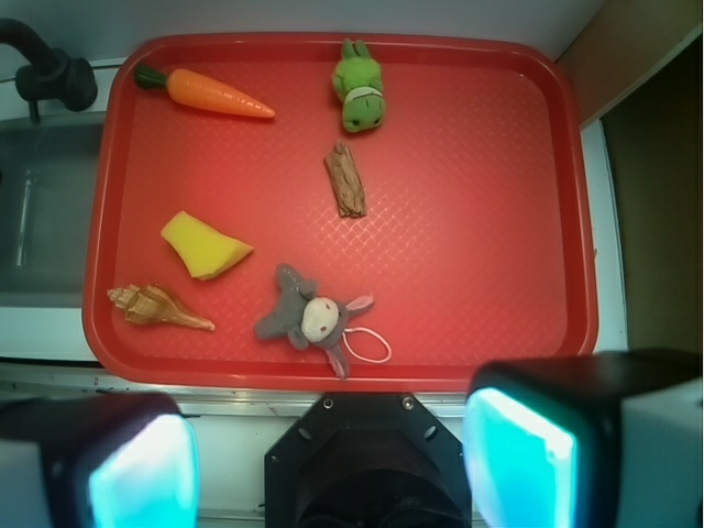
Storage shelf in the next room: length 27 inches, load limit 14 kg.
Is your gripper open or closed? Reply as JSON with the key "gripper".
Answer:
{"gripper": "open"}
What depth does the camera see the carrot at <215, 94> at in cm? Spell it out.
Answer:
Twenty-nine centimetres
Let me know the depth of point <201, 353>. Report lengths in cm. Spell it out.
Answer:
Twenty-eight centimetres
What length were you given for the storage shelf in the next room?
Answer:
27 inches
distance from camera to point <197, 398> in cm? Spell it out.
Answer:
Twenty-eight centimetres
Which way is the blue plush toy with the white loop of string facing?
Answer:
The plush toy with the white loop of string is grey, not blue, and it's facing up towards the camera.
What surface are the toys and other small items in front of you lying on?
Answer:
A red plastic tray
